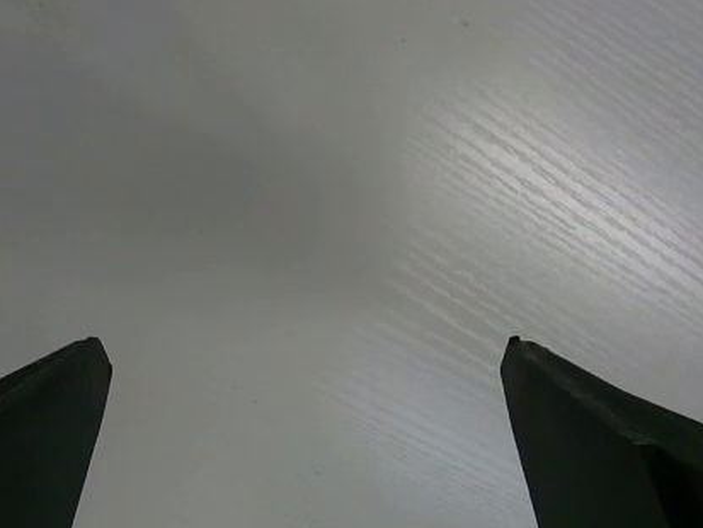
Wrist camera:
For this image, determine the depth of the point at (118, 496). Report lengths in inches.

10.8 inches

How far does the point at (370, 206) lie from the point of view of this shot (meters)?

0.242 meters

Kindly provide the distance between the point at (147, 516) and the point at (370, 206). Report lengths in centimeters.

16.2 centimeters

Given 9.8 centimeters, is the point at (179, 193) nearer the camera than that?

No

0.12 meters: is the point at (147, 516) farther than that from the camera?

Yes

